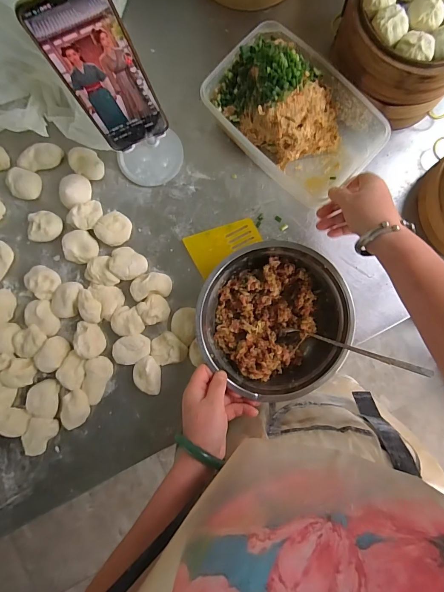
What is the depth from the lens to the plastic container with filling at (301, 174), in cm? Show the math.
Edges: (228, 53), (359, 173)
Real size across the line of sight ~ 24.6 cm
Size in the image = sqrt((359 - 228)**2 + (173 - 53)**2) = 178 px
Focal length ~ 330 px
Depth = focal length * real size / size in the image = 330 * 24.6 / 178 = 45.6 cm
